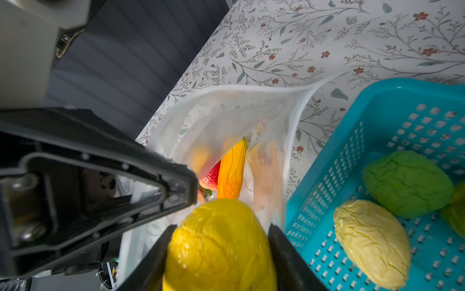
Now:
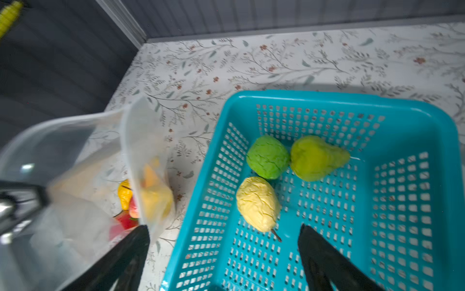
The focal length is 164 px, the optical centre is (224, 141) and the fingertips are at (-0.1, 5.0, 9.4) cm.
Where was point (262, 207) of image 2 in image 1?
[388, 255]
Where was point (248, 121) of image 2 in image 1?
[380, 123]
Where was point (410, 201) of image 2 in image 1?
out of view
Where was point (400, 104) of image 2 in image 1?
out of view
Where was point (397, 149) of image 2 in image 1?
out of view
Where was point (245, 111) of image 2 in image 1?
[388, 108]
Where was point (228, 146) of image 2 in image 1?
[346, 152]
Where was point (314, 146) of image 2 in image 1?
out of view
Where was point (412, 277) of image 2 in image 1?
out of view
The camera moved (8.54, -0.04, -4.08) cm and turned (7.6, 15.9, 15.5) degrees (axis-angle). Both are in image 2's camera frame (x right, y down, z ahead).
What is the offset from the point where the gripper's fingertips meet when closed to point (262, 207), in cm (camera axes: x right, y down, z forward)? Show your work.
Match in image 1: (388, 255)
Lens distortion: small
Without the rotation = (388, 255) rotated by (-7.6, -15.9, -15.5) degrees = (345, 223)
Shift in x = 345 - 262 = 83 px
Pixels from centre = 345 - 224 = 121 px
Depth = (focal length × move right - pixels from centre × move ahead) / shift = (164 × 8.54 - 121 × (-4.08)) / 83 = (1400.56 - (-493.68)) / 83 = 1894.24 / 83 = 22.8 cm
Right of the camera ≈ 5.3 cm
Down from the camera ≈ 8.7 cm
Offset = (right, down, depth) - fingertips = (5.3, 8.7, 22.8) - (-0.1, 5.0, 9.4) = (5.4, 3.7, 13.4) cm
Would the fingertips close on that exact spot? no
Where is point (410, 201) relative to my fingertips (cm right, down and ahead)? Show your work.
Match in image 1: out of view, so can't triangulate
Depth by eye ≈ 18.2 cm
Right of the camera ≈ 20.8 cm
Down from the camera ≈ 6.2 cm
Offset = (right, down, depth) - fingertips = (20.8, 6.2, 18.2) - (-0.1, 5.0, 9.4) = (20.9, 1.2, 8.8) cm
Would the fingertips close on that exact spot? no
